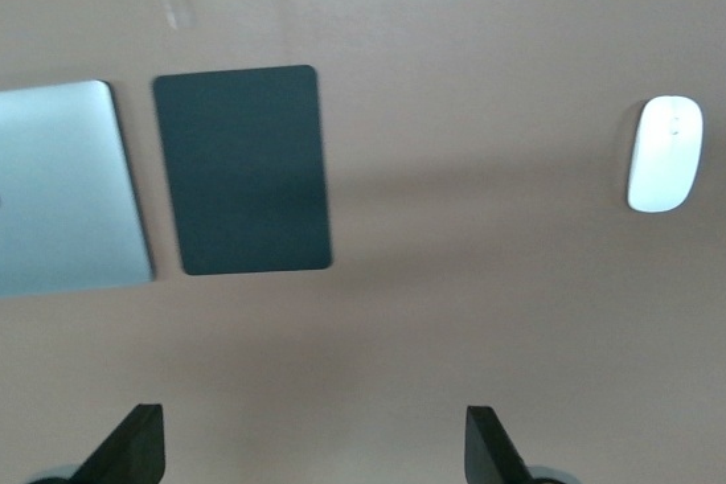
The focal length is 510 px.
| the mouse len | 11.3 centimeters |
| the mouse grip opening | 6.3 centimeters |
